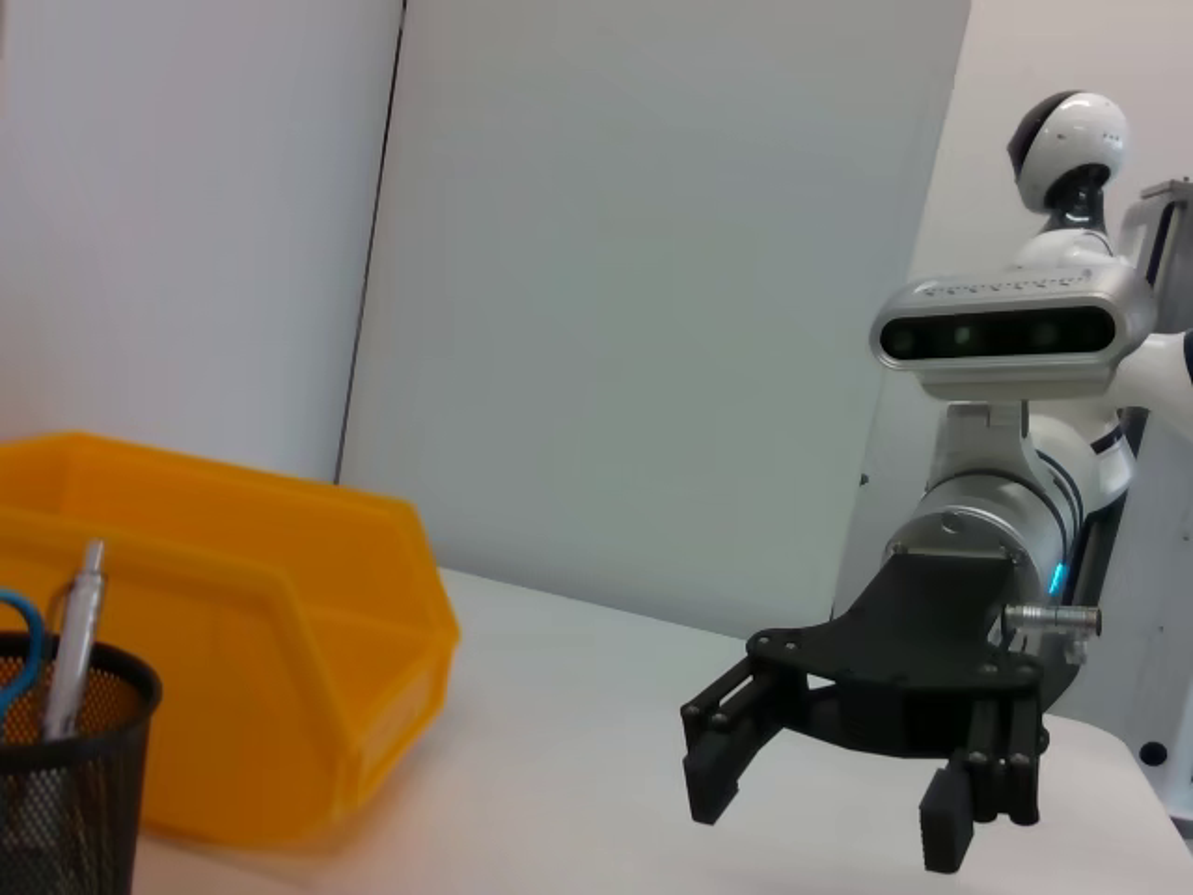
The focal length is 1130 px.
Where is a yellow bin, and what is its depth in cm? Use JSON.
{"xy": [226, 636], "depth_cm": 42.1}
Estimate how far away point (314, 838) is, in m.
0.464
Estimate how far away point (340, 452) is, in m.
0.884
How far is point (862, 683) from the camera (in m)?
0.386
